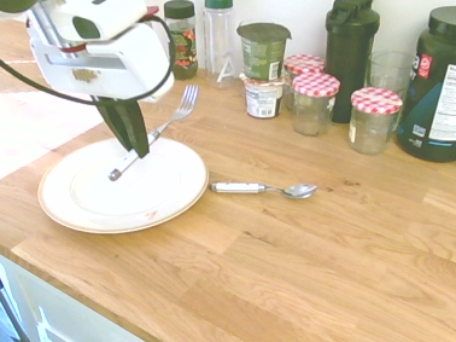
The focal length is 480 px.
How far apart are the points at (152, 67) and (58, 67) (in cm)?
15.2
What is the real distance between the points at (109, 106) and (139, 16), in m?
0.141
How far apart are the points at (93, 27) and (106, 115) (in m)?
0.150
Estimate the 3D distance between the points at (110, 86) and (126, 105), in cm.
3.4
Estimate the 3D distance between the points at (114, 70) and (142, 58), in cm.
5.1
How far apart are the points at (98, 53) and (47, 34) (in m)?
0.053
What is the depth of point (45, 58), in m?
0.579
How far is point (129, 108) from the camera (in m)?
0.577
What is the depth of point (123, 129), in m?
0.616
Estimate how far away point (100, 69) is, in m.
0.531
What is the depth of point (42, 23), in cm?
48.8
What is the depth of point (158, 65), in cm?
50.2
